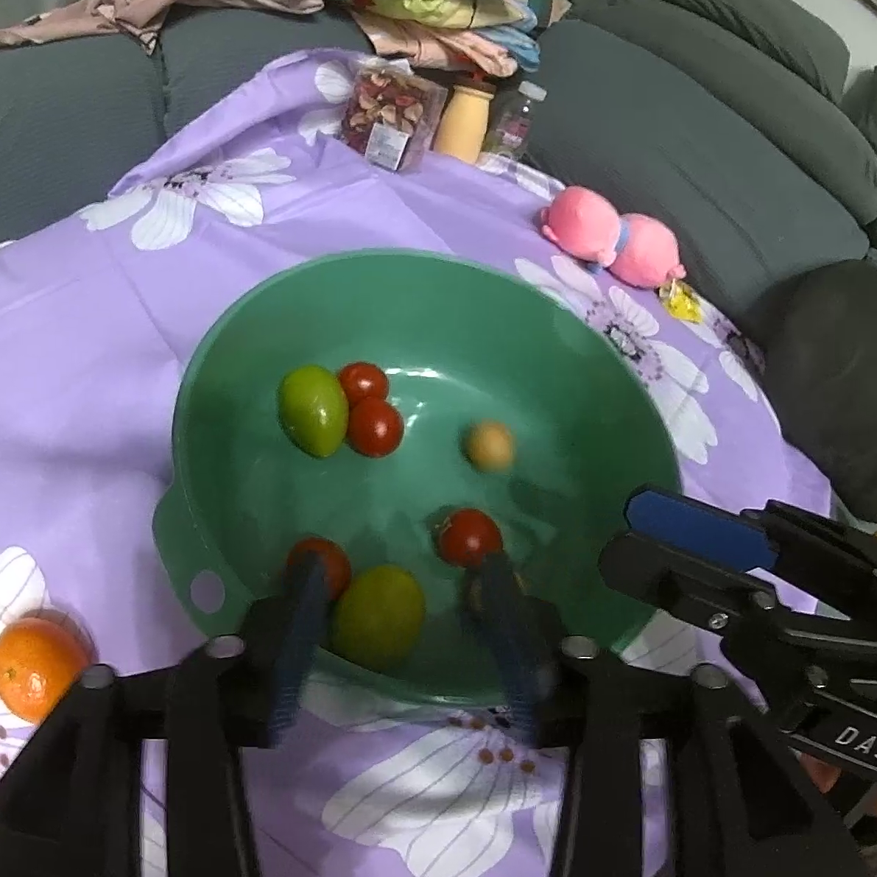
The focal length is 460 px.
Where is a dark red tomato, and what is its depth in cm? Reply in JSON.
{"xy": [375, 423], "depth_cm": 22.4}
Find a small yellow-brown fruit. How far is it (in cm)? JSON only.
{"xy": [490, 440], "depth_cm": 23.9}
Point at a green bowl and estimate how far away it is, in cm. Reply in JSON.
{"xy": [470, 344], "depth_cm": 25.6}
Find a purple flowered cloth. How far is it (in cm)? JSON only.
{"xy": [28, 423], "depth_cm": 18.8}
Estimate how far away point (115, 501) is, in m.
0.16
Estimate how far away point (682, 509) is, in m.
0.13
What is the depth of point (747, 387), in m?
0.46
